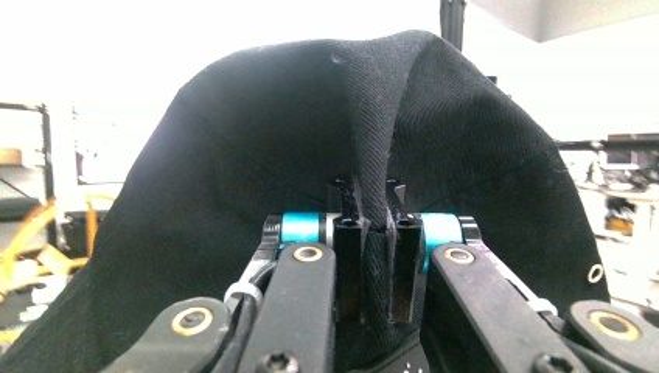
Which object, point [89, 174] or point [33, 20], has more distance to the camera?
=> Point [33, 20].
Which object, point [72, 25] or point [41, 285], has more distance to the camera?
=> Point [72, 25].
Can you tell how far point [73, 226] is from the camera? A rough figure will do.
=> Roughly 225 centimeters.
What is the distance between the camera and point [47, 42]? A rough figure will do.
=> Roughly 230 centimeters.
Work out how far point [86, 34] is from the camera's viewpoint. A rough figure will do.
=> Roughly 237 centimeters.
